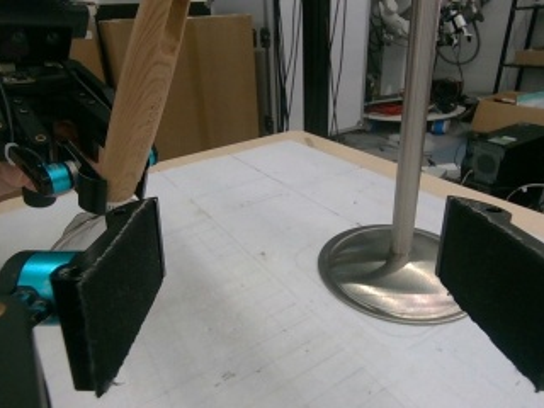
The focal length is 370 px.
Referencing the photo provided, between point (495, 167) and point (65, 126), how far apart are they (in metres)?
1.688

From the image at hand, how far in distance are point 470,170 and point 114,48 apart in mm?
1690

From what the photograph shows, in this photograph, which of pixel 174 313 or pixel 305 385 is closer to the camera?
pixel 305 385

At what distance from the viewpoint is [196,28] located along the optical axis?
5.940ft

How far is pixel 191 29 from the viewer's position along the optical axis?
180.1 centimetres

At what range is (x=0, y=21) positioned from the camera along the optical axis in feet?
0.640

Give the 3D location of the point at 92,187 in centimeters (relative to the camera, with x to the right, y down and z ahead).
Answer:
(-8.9, -0.8, 18.0)

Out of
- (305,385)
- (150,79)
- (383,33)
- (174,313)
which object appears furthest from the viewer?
(383,33)

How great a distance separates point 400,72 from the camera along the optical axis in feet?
10.104

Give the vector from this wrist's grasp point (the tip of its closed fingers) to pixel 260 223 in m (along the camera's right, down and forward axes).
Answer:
(-0.019, 0.017, 0.328)

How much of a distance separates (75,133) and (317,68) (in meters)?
1.355

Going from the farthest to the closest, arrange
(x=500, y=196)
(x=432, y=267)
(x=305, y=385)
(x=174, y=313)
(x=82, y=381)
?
(x=500, y=196) → (x=432, y=267) → (x=174, y=313) → (x=305, y=385) → (x=82, y=381)

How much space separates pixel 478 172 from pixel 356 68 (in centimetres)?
143.7

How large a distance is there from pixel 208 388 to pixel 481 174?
1686 mm

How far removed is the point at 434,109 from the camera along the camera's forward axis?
9.718 feet

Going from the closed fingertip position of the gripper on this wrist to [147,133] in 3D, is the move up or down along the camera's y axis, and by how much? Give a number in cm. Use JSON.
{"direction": "up", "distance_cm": 3.8}

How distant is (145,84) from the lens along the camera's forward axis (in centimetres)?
14.6

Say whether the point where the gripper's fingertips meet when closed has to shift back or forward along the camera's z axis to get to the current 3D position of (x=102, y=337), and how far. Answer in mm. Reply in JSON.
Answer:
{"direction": "back", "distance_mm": 47}

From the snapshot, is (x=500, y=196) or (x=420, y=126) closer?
(x=420, y=126)

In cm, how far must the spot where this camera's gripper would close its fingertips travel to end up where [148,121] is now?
8.6

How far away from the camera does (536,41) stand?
2.934m

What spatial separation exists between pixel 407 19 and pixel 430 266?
2893 mm

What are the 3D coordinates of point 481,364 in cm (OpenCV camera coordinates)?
(14.3, 11.0, 25.4)

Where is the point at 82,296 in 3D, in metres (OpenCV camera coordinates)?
(-0.031, 0.015, 0.059)

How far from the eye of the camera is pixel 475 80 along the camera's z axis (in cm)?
331.6

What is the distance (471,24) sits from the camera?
3.177 m

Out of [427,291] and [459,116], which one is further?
[459,116]
